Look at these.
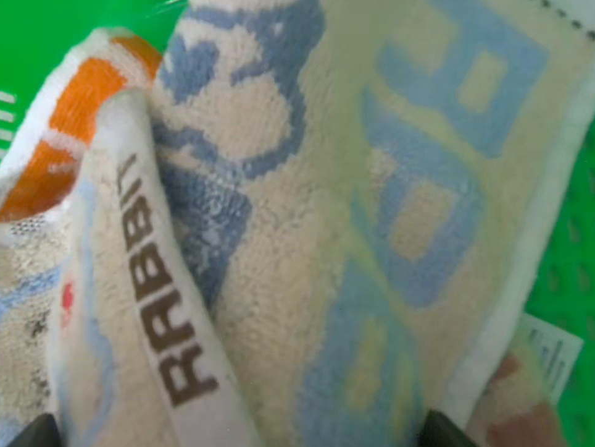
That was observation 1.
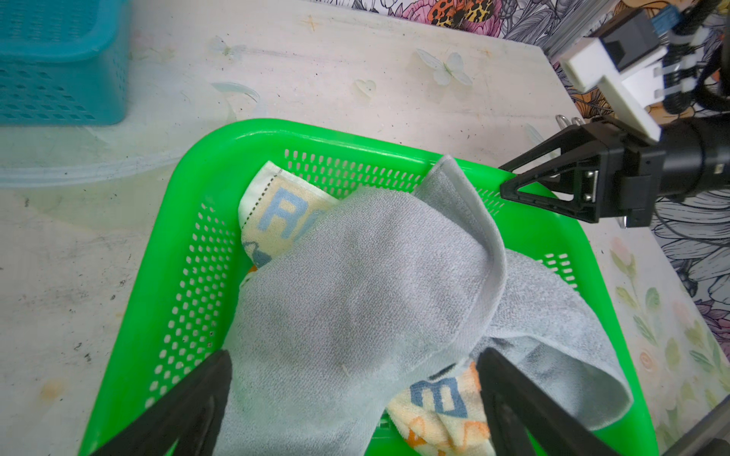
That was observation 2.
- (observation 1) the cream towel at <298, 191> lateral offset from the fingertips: right 1.2 cm
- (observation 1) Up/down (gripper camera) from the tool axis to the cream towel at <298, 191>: up
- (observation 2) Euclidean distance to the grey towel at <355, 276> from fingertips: 7.6 cm
